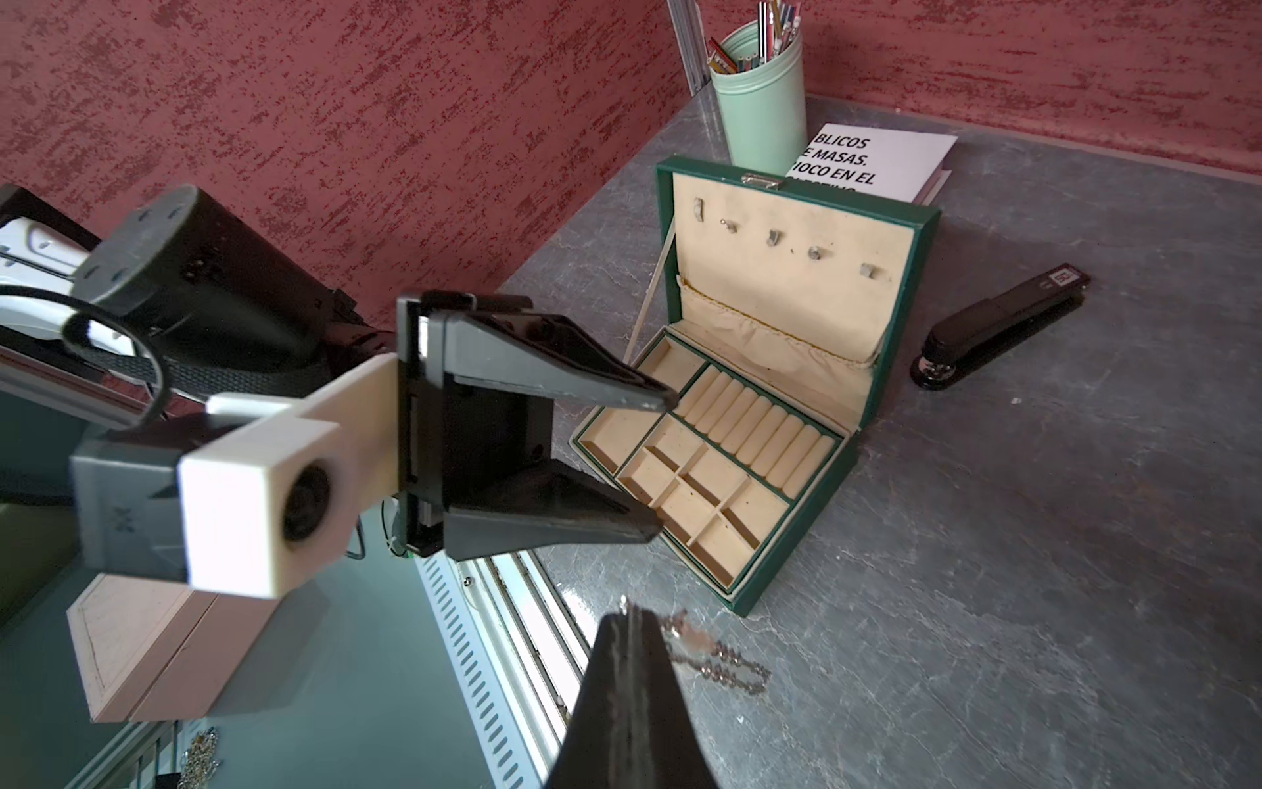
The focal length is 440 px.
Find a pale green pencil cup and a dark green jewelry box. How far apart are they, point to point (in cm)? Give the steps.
Pale green pencil cup: at (760, 94), depth ≈ 52.2 cm
Dark green jewelry box: at (791, 275), depth ≈ 37.1 cm
Gap in the image plane ≈ 23.5 cm
Depth gap = 52.2 - 37.1 = 15.1 cm
Total distance = sqrt(gap in the image plane^2 + depth gap^2) = sqrt(23.5^2 + 15.1^2) = 27.9 cm
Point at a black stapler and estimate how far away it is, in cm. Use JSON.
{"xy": [988, 327], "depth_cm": 37.5}
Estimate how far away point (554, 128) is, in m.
0.754
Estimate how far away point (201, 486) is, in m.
0.092
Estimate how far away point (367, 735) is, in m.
0.480
